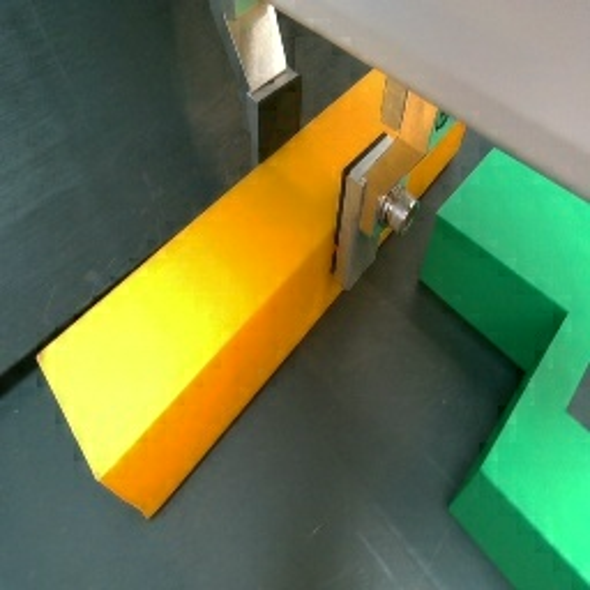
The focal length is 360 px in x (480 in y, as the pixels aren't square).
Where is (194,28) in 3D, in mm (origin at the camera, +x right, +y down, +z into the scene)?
(-45, -97, 172)

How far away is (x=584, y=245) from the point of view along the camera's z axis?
128mm

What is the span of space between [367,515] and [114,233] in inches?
5.19

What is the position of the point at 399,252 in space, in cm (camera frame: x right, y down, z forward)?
(5.3, -1.6, 17.1)

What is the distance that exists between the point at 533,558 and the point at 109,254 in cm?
16.7

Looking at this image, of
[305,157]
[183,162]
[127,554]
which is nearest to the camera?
[127,554]

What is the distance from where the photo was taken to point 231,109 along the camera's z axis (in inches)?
7.14

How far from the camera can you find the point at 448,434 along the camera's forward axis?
5.07 inches

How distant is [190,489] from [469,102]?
11.7cm

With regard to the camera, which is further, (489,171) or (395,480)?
(489,171)

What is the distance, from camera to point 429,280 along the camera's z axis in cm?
15.6

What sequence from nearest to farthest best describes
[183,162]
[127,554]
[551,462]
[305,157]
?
[551,462], [127,554], [305,157], [183,162]

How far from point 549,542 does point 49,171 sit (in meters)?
0.188

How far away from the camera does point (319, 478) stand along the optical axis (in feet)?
0.406

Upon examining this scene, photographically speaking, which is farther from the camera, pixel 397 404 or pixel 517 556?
pixel 397 404

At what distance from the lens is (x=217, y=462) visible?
0.128 meters

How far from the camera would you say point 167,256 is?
116mm

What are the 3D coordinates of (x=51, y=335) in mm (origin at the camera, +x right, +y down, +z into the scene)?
(-98, 12, 149)

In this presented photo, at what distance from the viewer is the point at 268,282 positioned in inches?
4.45

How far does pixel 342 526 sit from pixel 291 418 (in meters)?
0.033

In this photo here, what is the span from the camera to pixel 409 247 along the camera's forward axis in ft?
0.564

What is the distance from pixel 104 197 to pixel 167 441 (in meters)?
0.093
